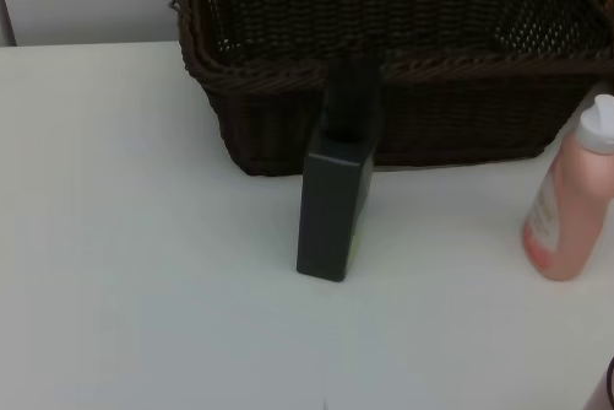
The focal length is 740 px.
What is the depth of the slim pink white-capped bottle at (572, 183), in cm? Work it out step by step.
True size ~ 4.1 cm
Edge pixels: (549, 172), (609, 201)
Size in the image = sqrt((609 - 549)**2 + (201 - 172)**2) = 67 px
Depth = focal length * true size / size in the image = 740 * 4.1 / 67 = 45.3 cm
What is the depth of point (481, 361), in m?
0.447
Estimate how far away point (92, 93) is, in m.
0.610
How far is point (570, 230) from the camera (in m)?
0.456
